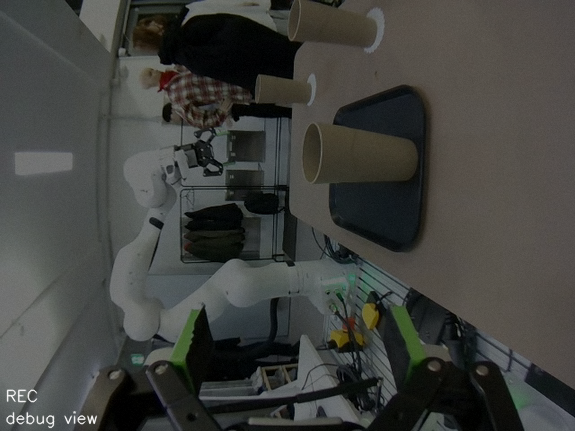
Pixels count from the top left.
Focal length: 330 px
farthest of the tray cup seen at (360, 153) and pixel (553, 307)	tray cup seen at (360, 153)
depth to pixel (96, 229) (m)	3.63
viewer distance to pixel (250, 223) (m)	4.32
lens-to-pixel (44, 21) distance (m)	1.80
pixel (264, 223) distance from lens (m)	4.37
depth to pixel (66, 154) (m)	2.75
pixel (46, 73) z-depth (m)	2.09
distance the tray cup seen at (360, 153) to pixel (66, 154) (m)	3.38
